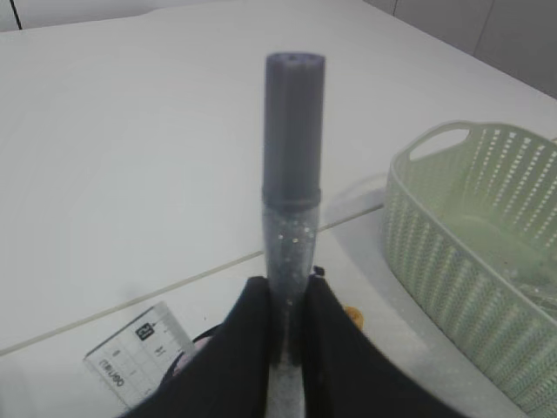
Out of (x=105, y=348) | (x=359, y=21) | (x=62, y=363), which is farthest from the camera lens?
(x=359, y=21)

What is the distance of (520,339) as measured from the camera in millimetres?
239

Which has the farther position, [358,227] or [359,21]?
[359,21]

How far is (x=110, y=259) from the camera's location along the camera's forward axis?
0.35 meters

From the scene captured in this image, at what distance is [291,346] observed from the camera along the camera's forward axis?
107mm

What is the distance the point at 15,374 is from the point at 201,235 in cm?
16.1

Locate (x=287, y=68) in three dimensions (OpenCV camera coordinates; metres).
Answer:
(0.002, -0.024, 0.080)

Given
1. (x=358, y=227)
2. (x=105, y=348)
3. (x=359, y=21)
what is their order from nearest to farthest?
(x=105, y=348) < (x=358, y=227) < (x=359, y=21)

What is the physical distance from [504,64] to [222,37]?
902mm

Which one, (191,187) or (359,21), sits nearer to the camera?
(191,187)

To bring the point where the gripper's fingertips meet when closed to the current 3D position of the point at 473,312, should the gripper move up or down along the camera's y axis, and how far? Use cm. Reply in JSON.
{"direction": "down", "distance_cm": 4.1}

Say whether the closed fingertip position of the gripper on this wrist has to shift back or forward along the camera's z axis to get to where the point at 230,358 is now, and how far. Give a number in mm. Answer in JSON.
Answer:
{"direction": "back", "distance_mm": 42}

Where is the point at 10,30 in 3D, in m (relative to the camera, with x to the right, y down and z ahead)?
(-0.431, -0.264, 0.692)

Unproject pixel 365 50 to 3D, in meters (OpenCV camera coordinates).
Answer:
(0.139, -0.230, 0.689)

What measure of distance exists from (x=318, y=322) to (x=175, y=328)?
0.07m

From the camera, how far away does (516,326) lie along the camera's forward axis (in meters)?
0.24

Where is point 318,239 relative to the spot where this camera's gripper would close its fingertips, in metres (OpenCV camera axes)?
(0.032, 0.007, 0.256)

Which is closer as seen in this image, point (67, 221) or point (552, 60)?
point (67, 221)

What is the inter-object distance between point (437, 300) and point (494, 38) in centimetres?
116.7

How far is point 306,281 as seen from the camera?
10.5 centimetres

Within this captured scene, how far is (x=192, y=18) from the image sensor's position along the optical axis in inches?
29.36

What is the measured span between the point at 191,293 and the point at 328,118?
0.29 m

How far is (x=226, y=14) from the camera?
0.77 metres

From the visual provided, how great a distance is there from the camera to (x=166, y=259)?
0.35m

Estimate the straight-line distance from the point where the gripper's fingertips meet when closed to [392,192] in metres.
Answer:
0.21

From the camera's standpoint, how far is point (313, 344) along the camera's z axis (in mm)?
95

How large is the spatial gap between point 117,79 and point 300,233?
54.7cm
